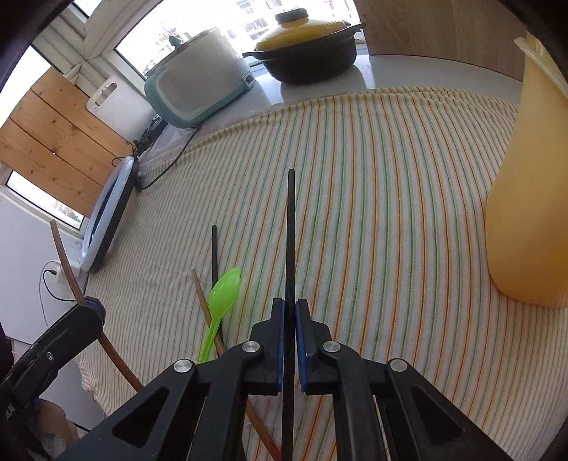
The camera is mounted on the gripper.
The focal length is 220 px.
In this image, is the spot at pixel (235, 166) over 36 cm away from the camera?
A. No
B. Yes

A

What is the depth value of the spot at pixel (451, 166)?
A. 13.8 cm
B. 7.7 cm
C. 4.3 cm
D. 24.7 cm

A

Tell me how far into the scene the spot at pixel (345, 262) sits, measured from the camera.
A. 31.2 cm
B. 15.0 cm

B

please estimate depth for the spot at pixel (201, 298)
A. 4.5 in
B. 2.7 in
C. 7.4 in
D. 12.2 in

C

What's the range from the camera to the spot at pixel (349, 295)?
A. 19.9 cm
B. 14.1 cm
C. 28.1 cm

B

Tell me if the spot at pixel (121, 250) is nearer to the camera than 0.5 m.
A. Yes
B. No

A

